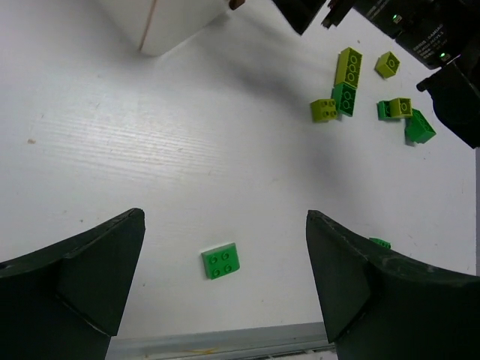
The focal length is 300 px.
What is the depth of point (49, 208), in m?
0.31
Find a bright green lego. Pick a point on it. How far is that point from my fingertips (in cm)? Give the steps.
Where the fingertips would meet: at (223, 216), depth ≈ 14.9 cm
Bright green lego: at (220, 260), depth ≈ 36.7 cm
Ahead = object depth - fingertip depth = 36.7 - 14.9 = 21.8 cm
Right of the fingertips ≈ -1.2 cm
Down from the fingertips ≈ 8.0 cm
Straight-line distance = √(ahead² + right² + down²) = √(21.8² + (-1.2)² + 8.0²) = 23.3 cm
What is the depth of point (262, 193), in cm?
42.0
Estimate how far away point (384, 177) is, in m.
0.53
